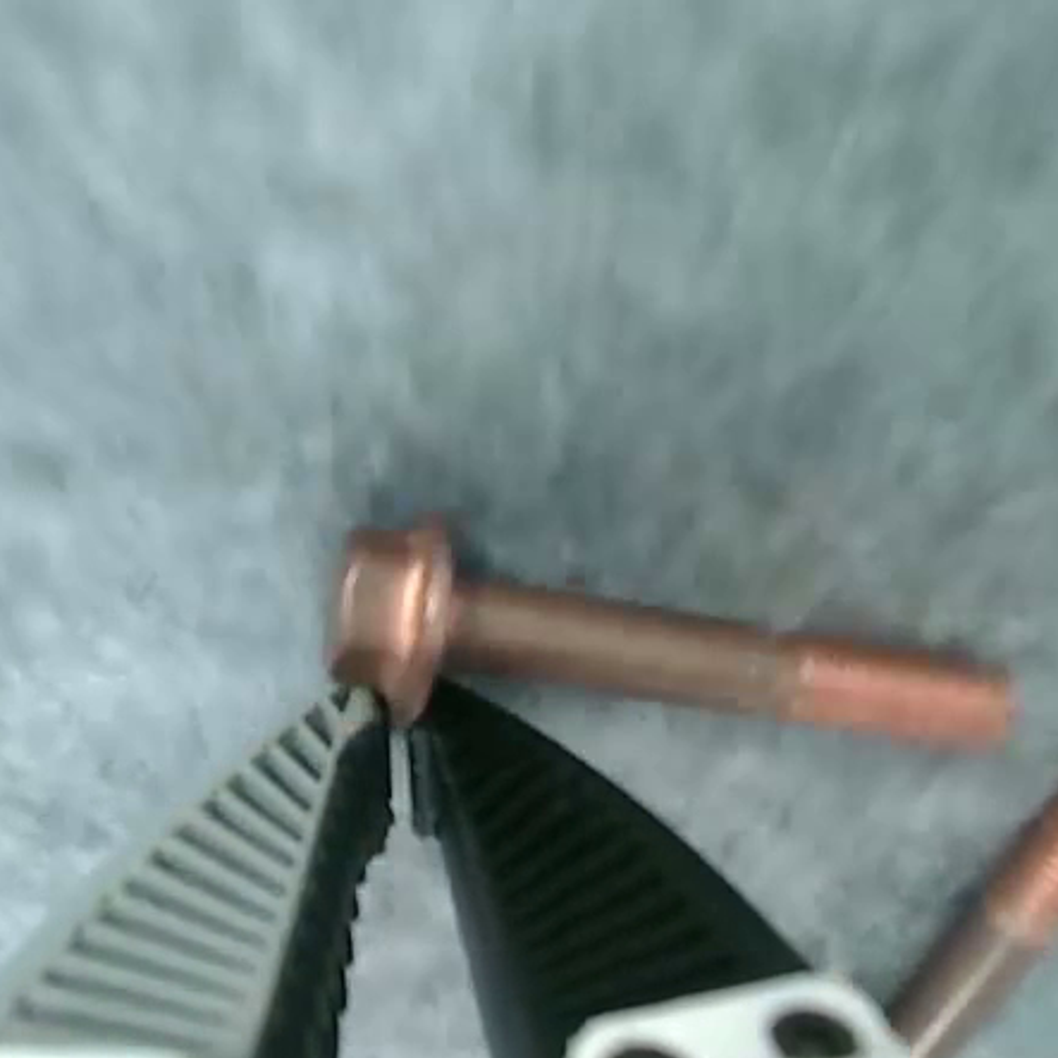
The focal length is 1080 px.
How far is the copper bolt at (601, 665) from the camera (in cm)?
11.5
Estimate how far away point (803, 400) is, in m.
0.096
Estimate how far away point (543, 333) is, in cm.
9.2
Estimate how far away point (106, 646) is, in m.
0.110
